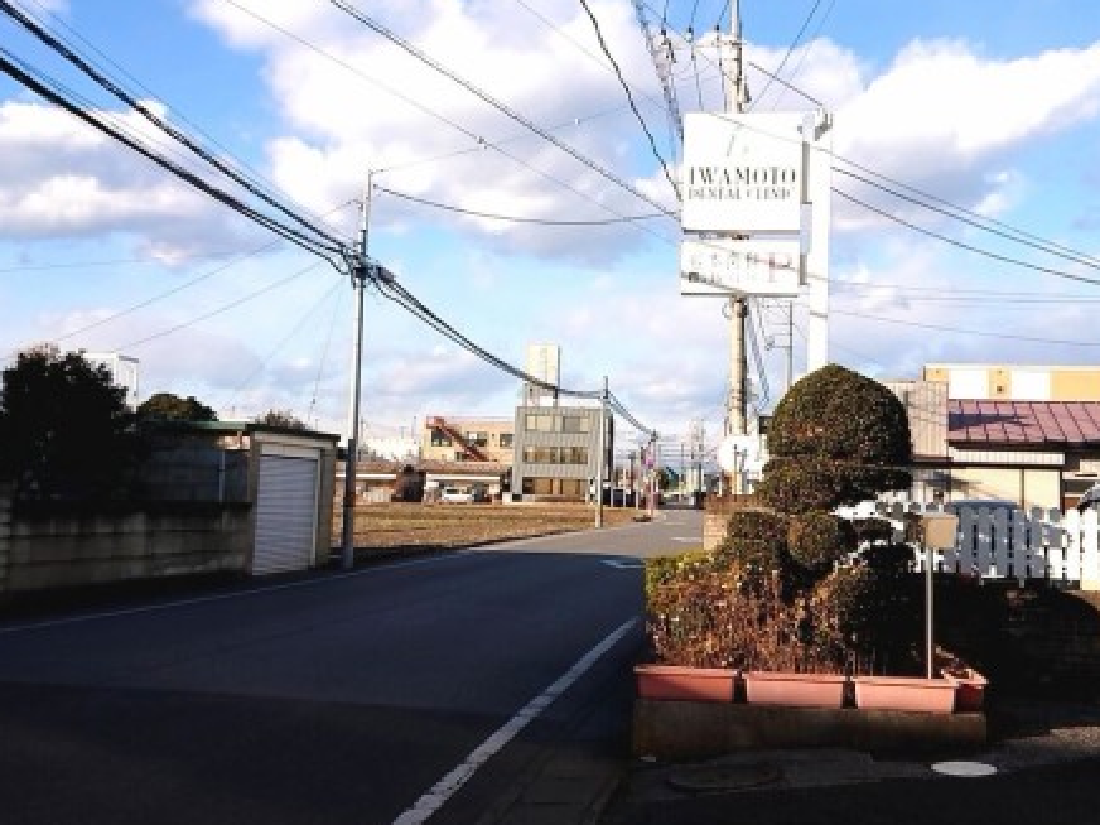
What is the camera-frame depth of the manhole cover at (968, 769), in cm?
757.0
